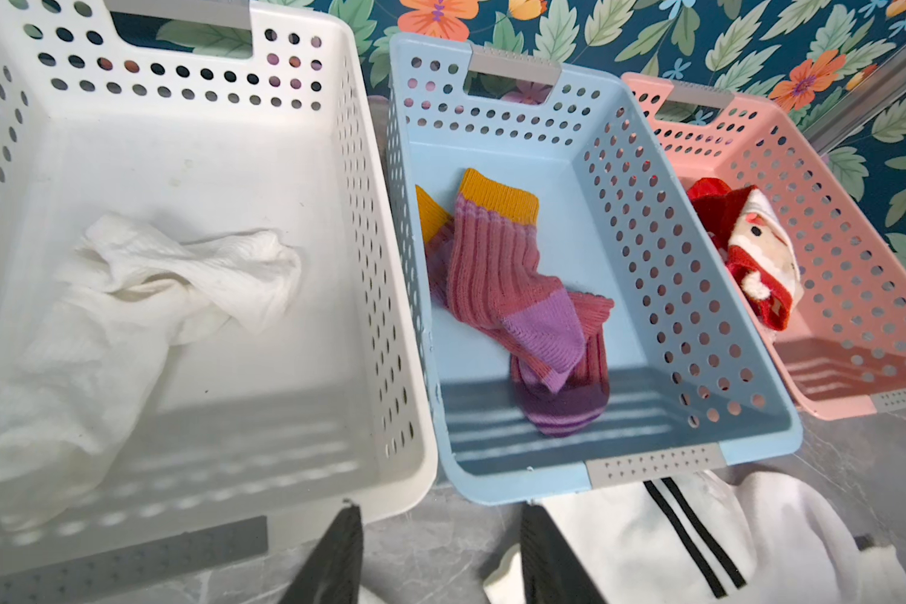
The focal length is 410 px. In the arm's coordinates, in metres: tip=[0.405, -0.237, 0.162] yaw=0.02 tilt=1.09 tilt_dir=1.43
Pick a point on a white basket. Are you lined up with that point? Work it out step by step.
White basket: at (284, 425)
Where the gripper would land if lowered straight down: (368, 560)
Gap right in the picture: about -0.054 m
Gap up in the picture: about 0.060 m
Picture right, in the arm's axes = (cos(yaw), sin(yaw)) = (cos(0.02), sin(0.02)) = (1.000, 0.020)
Picture up, in the arm's axes = (-sin(yaw), cos(yaw)) = (-0.020, 1.000)
Move = gap right * picture right + gap up * picture up = -0.054 * (1.000, 0.020) + 0.060 * (-0.020, 1.000) = (-0.055, 0.059) m
Target = tip + move = (0.405, -0.237) + (-0.055, 0.059) = (0.350, -0.178) m
Length of the move = sqrt((-0.055)^2 + 0.059^2) = 0.081 m
Lined up (within 0.02 m)? 0.081 >= 0.02, so no
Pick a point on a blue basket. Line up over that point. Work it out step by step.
Blue basket: at (623, 242)
Where the gripper would land if lowered straight down: (368, 560)
Gap right in the picture: about 0.187 m
Gap up in the picture: about 0.217 m
Picture right, in the arm's axes = (cos(yaw), sin(yaw)) = (cos(0.02), sin(0.02)) = (1.000, 0.020)
Picture up, in the arm's axes = (-sin(yaw), cos(yaw)) = (-0.020, 1.000)
Move = gap right * picture right + gap up * picture up = 0.187 * (1.000, 0.020) + 0.217 * (-0.020, 1.000) = (0.183, 0.221) m
Target = tip + move = (0.405, -0.237) + (0.183, 0.221) = (0.588, -0.016) m
Length of the move = sqrt(0.183^2 + 0.221^2) = 0.287 m
Lined up already (within 0.02 m)? 0.287 >= 0.02, so no
